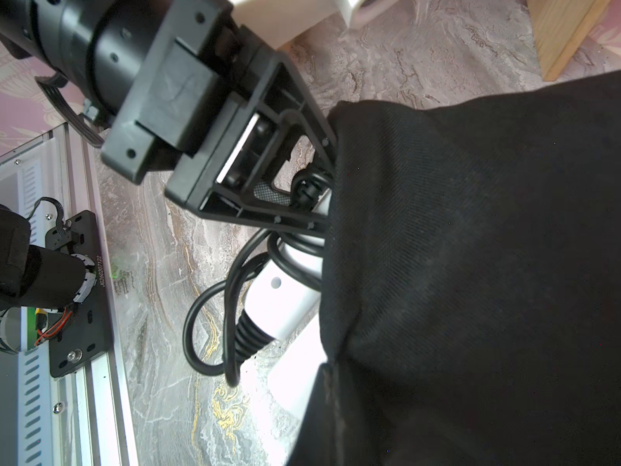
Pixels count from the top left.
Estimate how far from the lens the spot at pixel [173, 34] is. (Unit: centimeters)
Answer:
I'd say 8.2 cm.
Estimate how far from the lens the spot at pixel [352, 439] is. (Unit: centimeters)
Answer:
I'd say 6.2 cm.
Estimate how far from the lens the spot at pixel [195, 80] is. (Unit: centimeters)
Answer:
I'd say 8.5 cm.
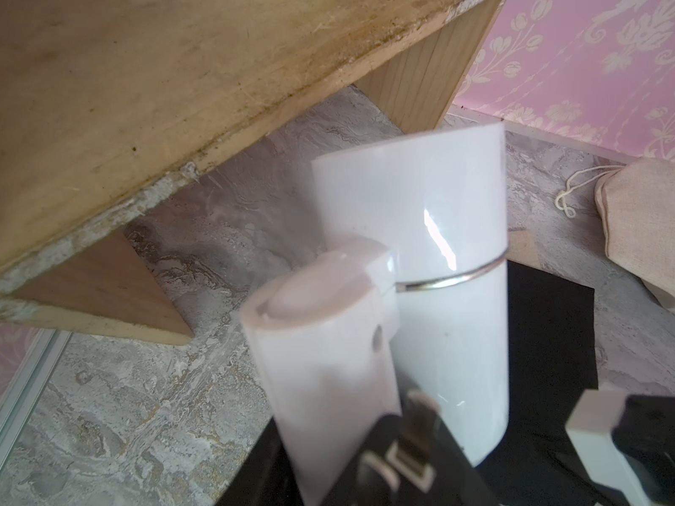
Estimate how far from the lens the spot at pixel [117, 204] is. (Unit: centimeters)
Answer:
I'd say 12.8 cm.
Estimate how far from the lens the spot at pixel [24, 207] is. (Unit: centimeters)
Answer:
I'd say 12.1 cm.
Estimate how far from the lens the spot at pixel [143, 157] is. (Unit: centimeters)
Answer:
I'd say 13.3 cm.
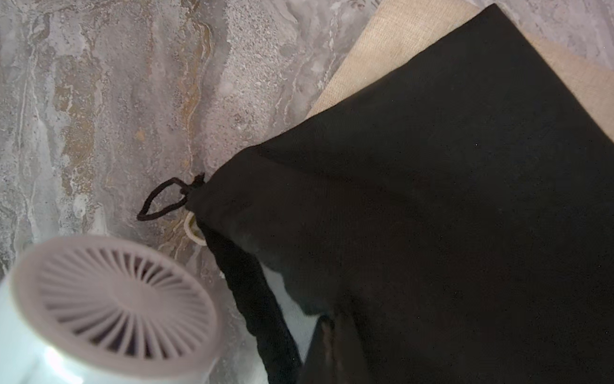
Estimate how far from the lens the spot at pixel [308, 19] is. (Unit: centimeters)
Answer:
I'd say 24.1 cm.
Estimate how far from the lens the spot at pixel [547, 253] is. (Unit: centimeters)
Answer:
I'd say 17.9 cm.
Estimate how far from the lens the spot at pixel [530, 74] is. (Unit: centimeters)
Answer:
I'd say 19.1 cm.
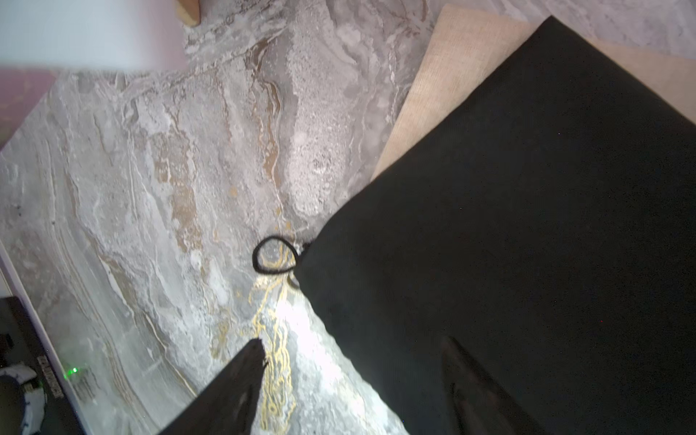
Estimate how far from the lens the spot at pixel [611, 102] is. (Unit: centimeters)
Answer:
I'd say 14.8 cm.
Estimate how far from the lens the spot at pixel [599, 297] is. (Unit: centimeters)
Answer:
I'd say 14.7 cm.
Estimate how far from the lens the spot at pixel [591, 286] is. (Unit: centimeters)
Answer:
I'd say 14.8 cm.
